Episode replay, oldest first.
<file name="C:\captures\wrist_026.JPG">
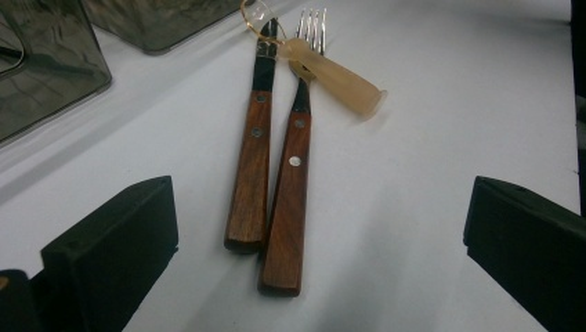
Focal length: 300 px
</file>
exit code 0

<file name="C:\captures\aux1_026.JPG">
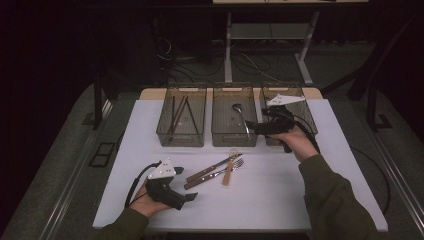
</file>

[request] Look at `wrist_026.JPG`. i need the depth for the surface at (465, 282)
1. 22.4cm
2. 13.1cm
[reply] 2.
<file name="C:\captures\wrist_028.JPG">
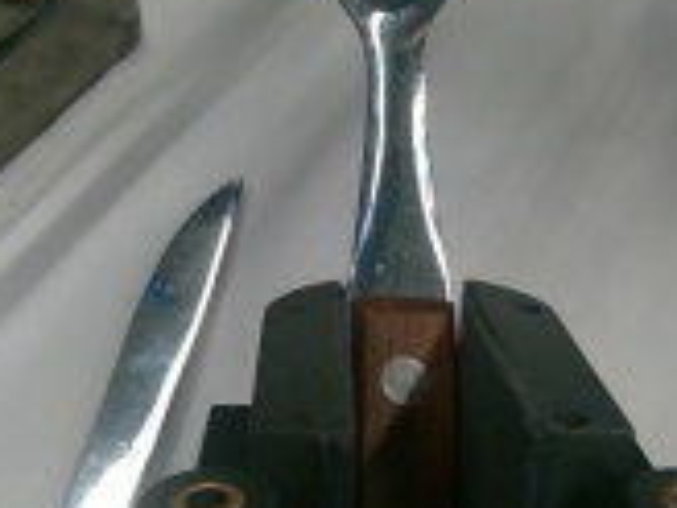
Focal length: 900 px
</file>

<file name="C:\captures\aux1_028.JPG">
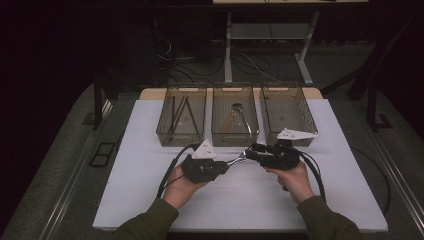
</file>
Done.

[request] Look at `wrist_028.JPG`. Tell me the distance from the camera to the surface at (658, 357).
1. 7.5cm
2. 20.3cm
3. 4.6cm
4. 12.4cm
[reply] 2.
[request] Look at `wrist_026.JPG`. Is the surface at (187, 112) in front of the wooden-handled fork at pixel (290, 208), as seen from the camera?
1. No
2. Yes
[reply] 1.
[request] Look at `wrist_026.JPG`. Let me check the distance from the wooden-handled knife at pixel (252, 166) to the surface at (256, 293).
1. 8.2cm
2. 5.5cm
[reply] 2.
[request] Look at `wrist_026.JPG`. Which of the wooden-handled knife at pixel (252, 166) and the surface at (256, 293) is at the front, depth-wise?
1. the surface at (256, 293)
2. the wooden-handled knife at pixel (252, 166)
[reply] 1.
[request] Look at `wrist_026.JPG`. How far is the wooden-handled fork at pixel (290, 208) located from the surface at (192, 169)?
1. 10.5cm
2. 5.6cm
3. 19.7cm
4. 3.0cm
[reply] 2.
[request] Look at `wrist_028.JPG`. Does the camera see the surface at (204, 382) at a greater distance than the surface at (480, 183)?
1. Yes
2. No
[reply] 2.
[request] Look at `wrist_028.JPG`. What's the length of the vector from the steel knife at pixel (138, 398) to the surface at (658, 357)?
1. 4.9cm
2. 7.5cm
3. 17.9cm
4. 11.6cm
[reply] 4.
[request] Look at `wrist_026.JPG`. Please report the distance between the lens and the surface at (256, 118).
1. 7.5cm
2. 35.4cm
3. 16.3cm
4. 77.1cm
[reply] 3.
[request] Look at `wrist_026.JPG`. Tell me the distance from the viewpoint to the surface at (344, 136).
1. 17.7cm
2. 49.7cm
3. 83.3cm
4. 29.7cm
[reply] 1.
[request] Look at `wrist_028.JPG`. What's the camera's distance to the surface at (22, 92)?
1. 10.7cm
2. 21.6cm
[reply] 2.
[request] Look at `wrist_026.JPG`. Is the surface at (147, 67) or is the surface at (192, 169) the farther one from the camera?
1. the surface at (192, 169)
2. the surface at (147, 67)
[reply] 2.
